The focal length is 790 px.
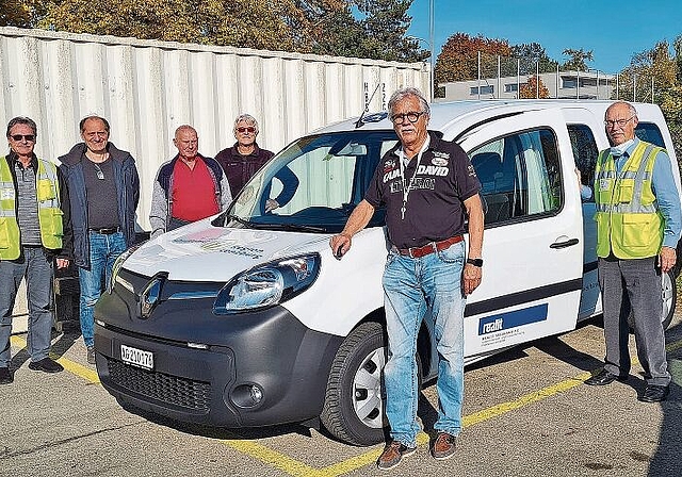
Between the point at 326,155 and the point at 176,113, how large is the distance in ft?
13.1

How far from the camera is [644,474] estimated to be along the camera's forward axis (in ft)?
13.0

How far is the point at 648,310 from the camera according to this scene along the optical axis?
5027 millimetres

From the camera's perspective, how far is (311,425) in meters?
4.21

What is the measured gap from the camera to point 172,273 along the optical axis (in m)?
4.24

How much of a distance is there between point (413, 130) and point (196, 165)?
274cm

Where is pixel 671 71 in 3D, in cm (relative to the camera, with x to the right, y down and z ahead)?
(1515, -763, 3616)

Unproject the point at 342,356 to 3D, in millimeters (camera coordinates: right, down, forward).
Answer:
(8, 609, 4082)

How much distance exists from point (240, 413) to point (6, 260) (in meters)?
2.66

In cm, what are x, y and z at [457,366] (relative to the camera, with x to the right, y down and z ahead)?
(60, 66, 406)

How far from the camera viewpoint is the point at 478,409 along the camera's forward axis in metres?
4.94

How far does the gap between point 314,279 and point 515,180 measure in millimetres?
1729

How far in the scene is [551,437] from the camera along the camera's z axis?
4477 mm

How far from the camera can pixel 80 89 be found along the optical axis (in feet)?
26.2

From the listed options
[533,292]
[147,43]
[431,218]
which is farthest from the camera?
[147,43]

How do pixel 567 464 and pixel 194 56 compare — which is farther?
pixel 194 56

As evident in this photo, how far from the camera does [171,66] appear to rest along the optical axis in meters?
8.67

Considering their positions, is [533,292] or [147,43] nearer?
[533,292]

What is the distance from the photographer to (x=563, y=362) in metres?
6.02

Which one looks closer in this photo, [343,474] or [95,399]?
[343,474]

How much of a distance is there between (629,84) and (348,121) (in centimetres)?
3696

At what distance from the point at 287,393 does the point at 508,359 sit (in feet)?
8.77

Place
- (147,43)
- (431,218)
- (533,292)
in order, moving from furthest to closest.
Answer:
(147,43), (533,292), (431,218)
